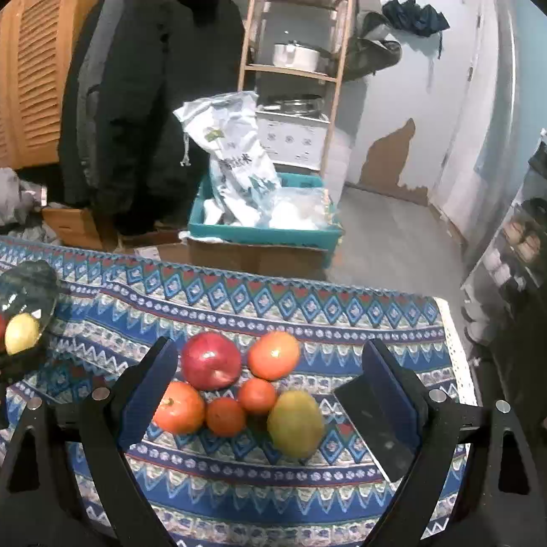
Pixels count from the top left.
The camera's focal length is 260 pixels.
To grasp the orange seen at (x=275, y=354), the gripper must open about 66 mm.
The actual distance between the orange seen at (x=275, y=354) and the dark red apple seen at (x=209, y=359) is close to 75 mm.
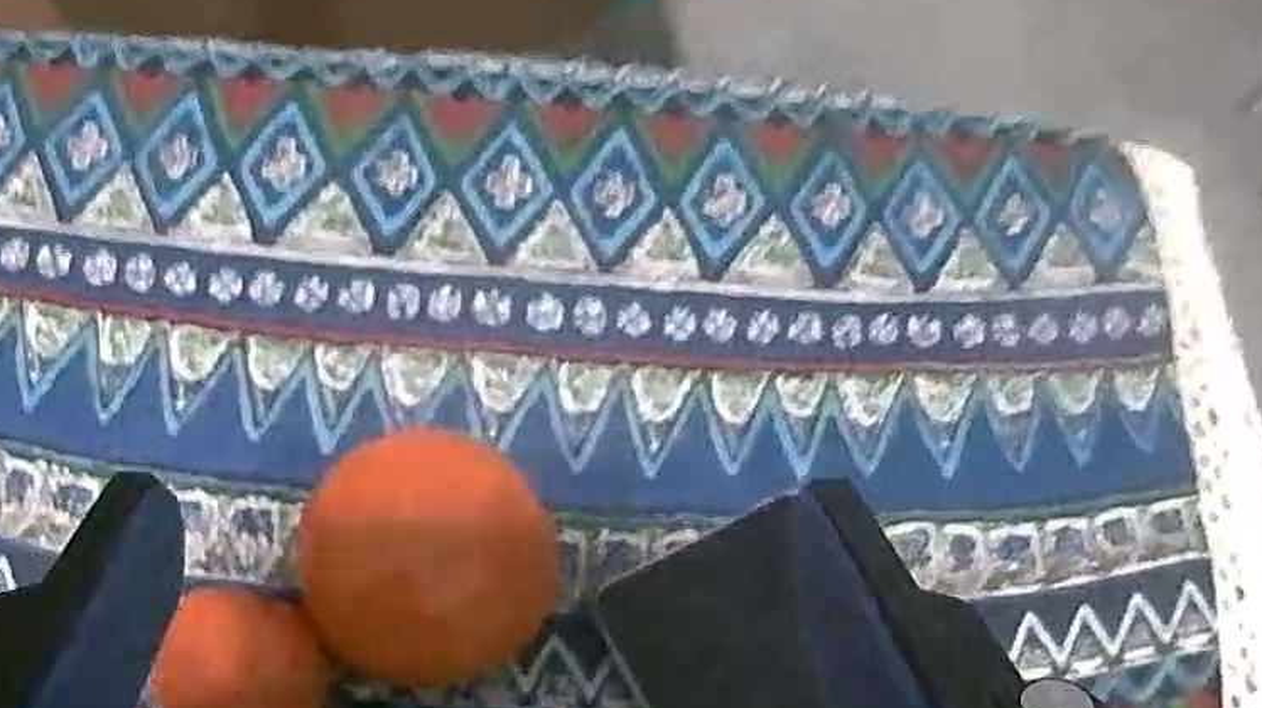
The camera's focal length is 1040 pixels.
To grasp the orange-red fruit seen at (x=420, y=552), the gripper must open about 63 mm.
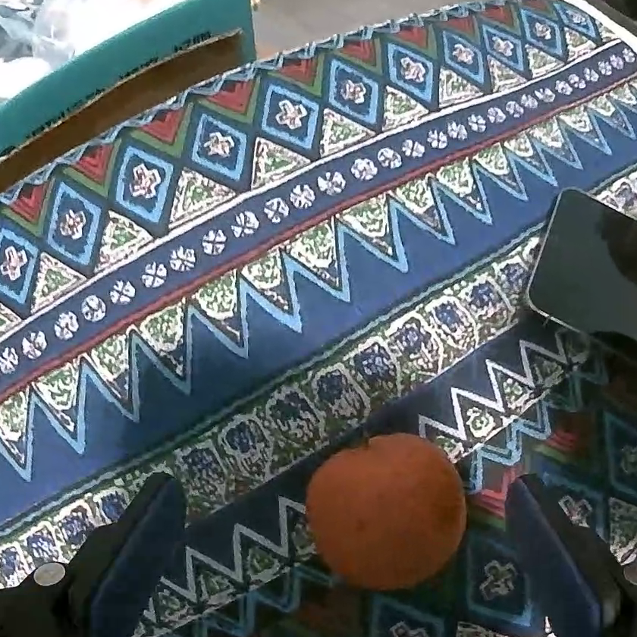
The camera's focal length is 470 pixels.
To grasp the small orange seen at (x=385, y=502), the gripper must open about 42 mm.
